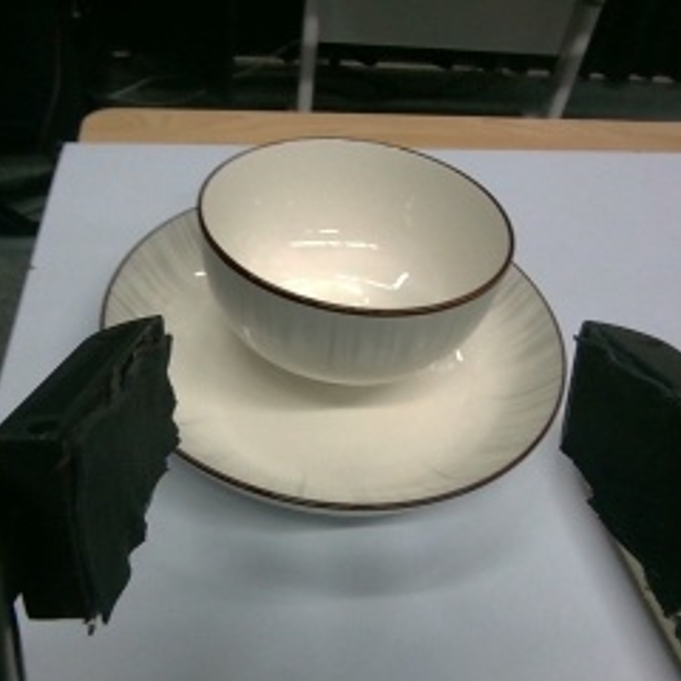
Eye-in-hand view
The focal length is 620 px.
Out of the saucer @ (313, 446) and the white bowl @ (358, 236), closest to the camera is the saucer.
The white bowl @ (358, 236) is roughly 4.3 in across.
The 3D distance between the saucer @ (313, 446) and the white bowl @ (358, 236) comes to 4.3 in.
